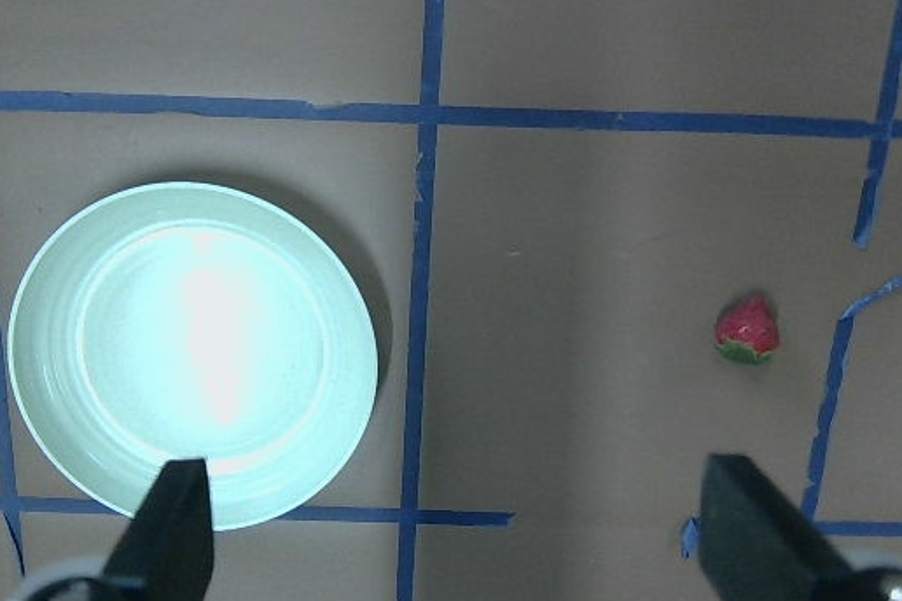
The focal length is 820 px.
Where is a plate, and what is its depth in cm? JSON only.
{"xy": [191, 357], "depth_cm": 45.7}
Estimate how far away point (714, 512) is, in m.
0.14
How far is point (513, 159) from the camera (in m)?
0.43
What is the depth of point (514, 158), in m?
0.43
